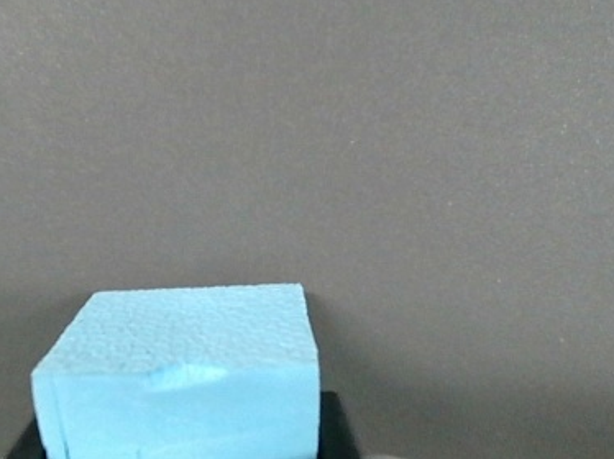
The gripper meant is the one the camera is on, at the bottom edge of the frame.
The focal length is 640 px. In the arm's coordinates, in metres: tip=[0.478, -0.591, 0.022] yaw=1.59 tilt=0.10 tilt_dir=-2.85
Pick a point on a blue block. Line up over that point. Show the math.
Blue block: at (176, 399)
Where the gripper would land: (195, 450)
Offset right in the picture ~ -0.001 m
Offset up in the picture ~ 0.023 m
Picture right, in the arm's axes = (cos(yaw), sin(yaw)) = (cos(1.59), sin(1.59)) = (-0.019, 1.000)
Picture up, in the arm's axes = (-sin(yaw), cos(yaw)) = (-1.000, -0.019)
Move = offset right * picture right + offset up * picture up = -0.001 * (-0.019, 1.000) + 0.023 * (-1.000, -0.019) = (-0.023, -0.001) m
Goal = tip + move = (0.478, -0.591) + (-0.023, -0.001) = (0.455, -0.592) m
Length of the move = sqrt((-0.023)**2 + (-0.001)**2) = 0.023 m
Lined up already (within 0.02 m)? 0.023 >= 0.02, so no
